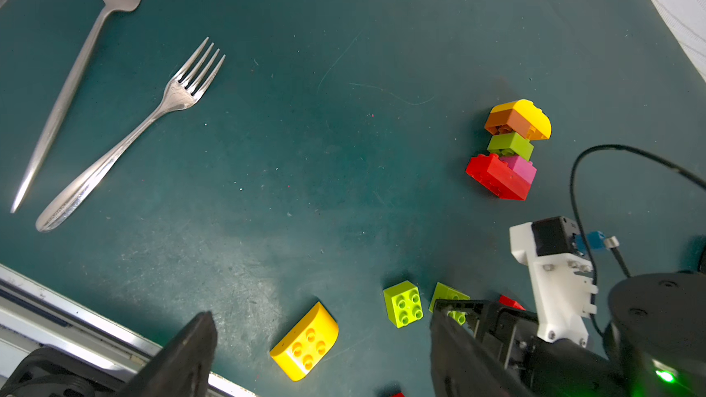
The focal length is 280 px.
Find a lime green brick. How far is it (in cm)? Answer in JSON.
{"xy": [401, 297], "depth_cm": 28.0}
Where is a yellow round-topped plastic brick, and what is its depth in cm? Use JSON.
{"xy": [297, 353], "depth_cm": 24.8}
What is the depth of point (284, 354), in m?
0.25
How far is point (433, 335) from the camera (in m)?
0.09
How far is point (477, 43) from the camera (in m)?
0.33
